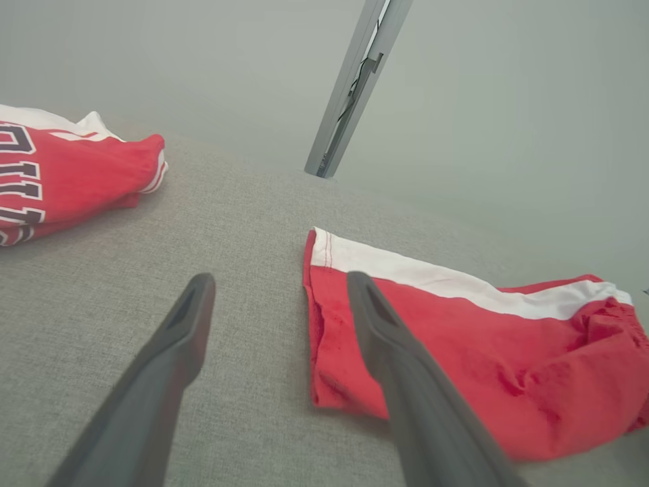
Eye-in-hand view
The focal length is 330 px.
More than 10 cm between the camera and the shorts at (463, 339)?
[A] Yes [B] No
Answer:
A
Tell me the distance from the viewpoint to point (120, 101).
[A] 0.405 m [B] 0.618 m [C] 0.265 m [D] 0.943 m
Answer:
B
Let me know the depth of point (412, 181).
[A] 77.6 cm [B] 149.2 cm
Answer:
A
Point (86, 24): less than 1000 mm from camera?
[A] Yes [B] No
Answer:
A
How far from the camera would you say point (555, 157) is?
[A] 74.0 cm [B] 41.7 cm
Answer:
A
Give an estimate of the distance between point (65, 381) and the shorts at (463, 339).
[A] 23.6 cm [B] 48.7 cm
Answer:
A
